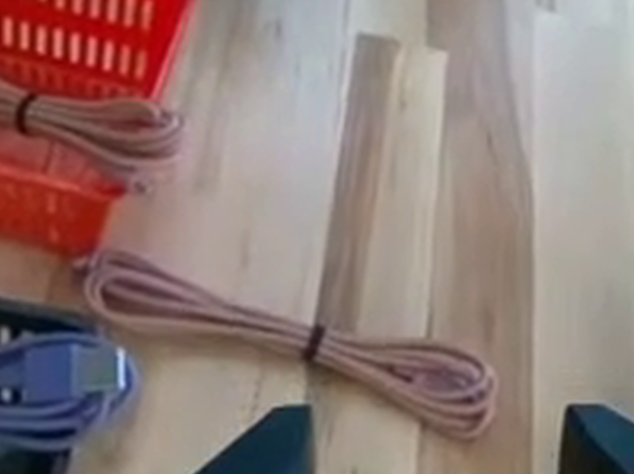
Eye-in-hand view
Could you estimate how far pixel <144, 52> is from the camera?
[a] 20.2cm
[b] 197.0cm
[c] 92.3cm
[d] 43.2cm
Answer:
[d]
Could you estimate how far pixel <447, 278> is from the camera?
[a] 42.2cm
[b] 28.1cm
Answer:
[a]
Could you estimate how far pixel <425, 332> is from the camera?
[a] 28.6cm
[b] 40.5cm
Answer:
[b]
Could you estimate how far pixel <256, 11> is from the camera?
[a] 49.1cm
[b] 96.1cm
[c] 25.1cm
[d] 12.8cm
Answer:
[a]
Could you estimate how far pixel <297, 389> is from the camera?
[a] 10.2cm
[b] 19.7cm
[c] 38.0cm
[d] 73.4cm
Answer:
[c]
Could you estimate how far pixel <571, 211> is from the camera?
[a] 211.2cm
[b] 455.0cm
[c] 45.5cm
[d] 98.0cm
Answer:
[c]
